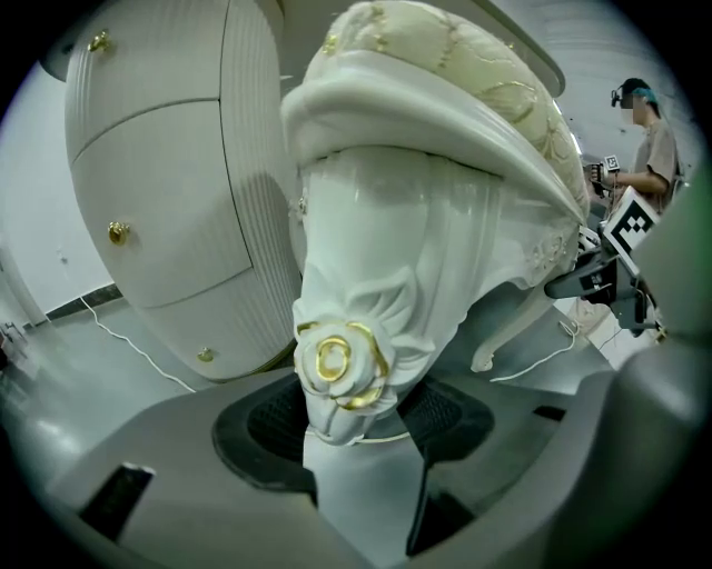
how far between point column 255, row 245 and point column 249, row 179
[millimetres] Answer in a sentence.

As the crow flies, point column 255, row 245 to point column 249, row 179 is 90 mm.

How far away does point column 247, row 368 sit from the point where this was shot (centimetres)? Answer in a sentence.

The camera sees point column 247, row 368 at a depth of 30.0 cm.

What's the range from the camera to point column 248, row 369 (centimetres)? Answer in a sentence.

Point column 248, row 369 sits 30.3 cm from the camera.

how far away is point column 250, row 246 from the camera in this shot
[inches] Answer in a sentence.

The distance from the camera to point column 250, row 246 is 8.5 in.

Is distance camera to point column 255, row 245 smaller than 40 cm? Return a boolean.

True

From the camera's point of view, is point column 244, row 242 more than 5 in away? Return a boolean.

True

